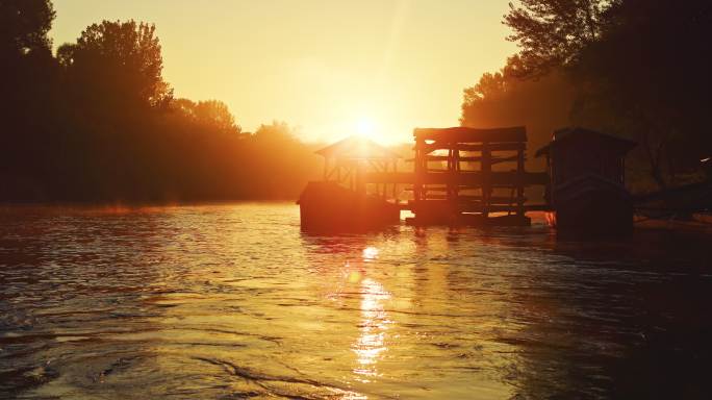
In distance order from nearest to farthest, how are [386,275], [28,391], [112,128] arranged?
1. [28,391]
2. [386,275]
3. [112,128]

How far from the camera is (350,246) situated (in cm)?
2625

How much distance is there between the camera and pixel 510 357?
8.44m

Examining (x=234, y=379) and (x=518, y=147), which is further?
(x=518, y=147)

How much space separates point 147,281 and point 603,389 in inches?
409

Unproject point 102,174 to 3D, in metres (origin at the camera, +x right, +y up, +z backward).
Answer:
(-24.16, 2.43, -74.81)

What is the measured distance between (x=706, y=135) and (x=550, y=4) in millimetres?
12523

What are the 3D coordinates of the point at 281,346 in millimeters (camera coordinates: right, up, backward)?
(-857, -1683, -9031)

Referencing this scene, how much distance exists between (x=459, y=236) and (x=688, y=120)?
10.7 m

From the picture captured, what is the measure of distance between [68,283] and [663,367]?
11.1 meters

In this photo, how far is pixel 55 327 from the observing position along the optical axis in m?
10.2

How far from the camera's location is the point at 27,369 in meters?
7.84

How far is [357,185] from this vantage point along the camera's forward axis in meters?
44.9

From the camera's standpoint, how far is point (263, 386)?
7199mm

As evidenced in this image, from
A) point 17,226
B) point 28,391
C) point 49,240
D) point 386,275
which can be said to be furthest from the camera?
point 17,226

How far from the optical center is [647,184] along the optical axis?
4419 cm

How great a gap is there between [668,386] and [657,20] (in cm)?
2481

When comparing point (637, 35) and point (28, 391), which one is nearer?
point (28, 391)

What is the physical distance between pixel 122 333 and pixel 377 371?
12.1ft

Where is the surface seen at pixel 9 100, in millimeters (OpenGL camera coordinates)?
(-29136, 8368, -66062)

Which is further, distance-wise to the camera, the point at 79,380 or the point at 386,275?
the point at 386,275

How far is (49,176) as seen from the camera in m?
70.4

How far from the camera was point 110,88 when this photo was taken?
3024 inches
